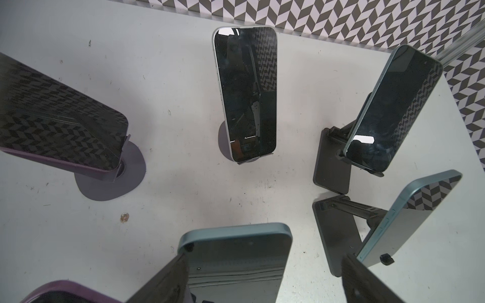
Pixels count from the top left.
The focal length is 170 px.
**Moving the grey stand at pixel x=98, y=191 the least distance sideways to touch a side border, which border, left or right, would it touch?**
left

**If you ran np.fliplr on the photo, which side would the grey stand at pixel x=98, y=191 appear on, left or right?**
right

